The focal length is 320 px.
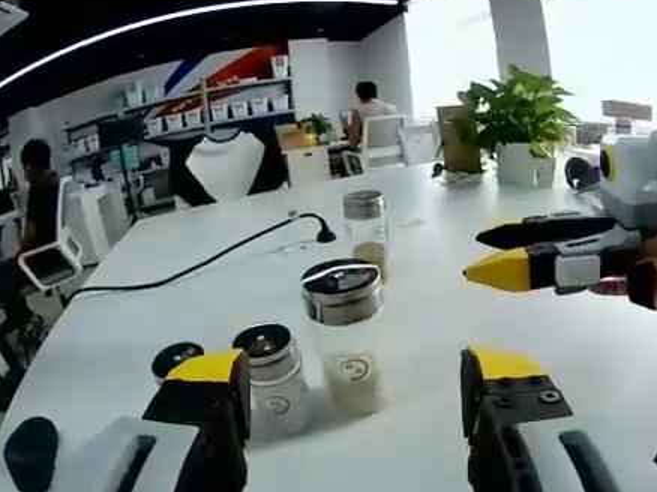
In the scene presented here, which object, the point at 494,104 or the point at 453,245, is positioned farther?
the point at 494,104

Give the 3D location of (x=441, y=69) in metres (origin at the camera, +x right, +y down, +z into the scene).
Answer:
(1.358, -2.140, 3.237)

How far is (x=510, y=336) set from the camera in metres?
0.285

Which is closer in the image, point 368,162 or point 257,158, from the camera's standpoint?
point 257,158

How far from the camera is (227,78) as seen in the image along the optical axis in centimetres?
453.0

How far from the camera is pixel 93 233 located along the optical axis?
263.4 cm

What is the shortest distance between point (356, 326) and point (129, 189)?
3.836 metres

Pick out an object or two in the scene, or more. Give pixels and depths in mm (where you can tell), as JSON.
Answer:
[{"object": "seasoning bottle", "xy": [345, 338], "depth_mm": 206}, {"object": "white bench", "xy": [588, 353], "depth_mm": 222}, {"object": "shorter jar", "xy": [272, 375], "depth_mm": 200}, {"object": "dark cap", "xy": [177, 359]}, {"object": "taller bottle", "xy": [365, 228], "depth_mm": 407}]

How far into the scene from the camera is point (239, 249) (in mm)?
639

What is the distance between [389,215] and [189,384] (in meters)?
0.679

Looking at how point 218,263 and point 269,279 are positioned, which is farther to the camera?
point 218,263

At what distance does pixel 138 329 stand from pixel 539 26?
10.195ft

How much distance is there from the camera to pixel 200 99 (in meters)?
4.431

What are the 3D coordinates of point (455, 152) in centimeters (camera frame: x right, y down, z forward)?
(47.0, -34.5, 107.0)

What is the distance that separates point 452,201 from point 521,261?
2.032 feet

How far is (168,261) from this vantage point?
24.31 inches

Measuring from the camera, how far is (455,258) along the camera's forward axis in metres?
0.475

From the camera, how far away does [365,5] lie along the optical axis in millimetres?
3850
